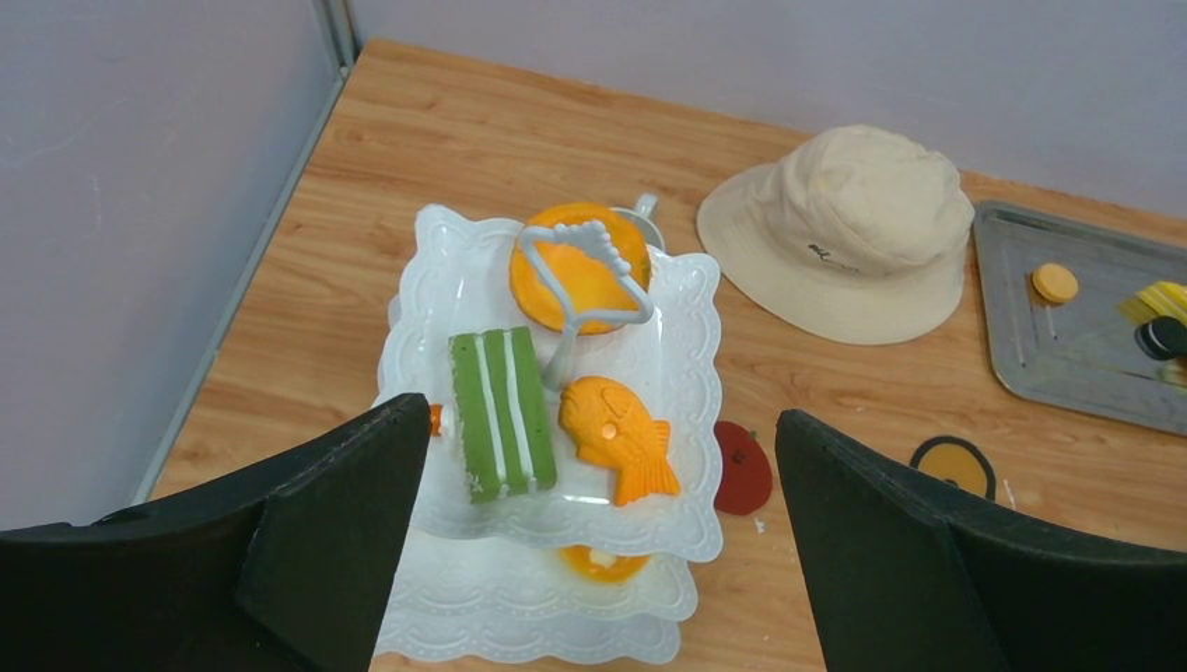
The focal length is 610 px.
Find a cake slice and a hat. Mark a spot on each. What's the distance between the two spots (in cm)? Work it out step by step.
Cake slice: pixel (504, 433), depth ≈ 22.8 cm
Hat: pixel (834, 227), depth ≈ 54.3 cm
Gap across the image ≈ 28.2 cm
Depth gap = 54.3 - 22.8 = 31.5 cm
Distance = √(gap across the image² + depth gap²) = √(28.2² + 31.5²) = 42.3 cm
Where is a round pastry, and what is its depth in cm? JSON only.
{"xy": [591, 286], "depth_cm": 25.6}
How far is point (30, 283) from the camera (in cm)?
36.4
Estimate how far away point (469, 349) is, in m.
0.24
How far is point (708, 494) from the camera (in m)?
0.26
